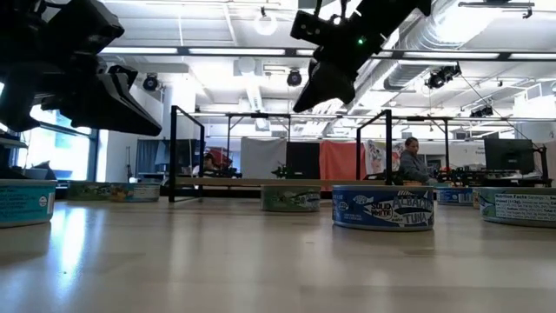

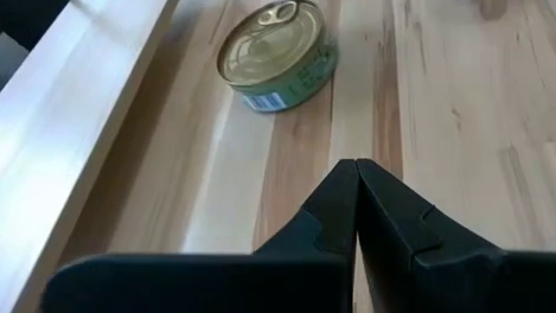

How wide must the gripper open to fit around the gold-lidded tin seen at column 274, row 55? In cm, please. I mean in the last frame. 7.4 centimetres
